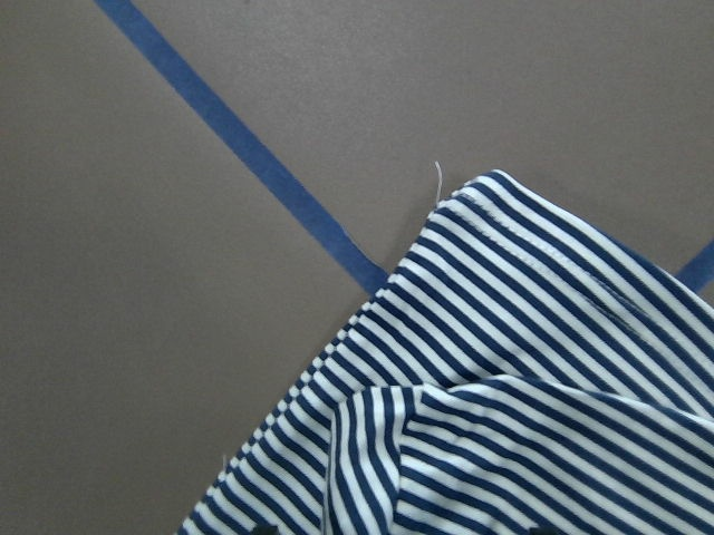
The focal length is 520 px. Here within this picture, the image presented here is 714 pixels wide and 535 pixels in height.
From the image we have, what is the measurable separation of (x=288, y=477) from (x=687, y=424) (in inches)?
5.18

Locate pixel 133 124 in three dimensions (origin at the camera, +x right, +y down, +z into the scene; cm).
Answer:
(-8.2, -5.2, 18.9)

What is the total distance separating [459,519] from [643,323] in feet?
0.288

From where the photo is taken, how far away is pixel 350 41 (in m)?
0.190

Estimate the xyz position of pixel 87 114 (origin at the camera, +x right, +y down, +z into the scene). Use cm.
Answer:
(-10.0, -5.6, 19.0)

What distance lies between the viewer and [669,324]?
168 mm

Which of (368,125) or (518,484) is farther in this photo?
(368,125)

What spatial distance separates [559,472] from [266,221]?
0.129 metres

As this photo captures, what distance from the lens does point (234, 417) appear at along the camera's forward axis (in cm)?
17.8

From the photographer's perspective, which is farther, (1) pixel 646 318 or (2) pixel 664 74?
(2) pixel 664 74

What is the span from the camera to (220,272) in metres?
0.183

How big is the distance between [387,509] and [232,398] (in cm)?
6.3

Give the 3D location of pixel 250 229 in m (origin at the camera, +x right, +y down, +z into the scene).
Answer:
(-0.039, -0.013, 0.184)

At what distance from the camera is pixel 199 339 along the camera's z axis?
7.13 inches

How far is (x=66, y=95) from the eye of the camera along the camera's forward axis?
19.0cm

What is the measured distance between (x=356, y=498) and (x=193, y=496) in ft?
0.190

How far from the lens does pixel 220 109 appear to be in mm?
189

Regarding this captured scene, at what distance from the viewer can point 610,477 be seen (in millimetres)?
166

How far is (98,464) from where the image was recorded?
0.177 m

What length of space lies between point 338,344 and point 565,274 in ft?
0.259
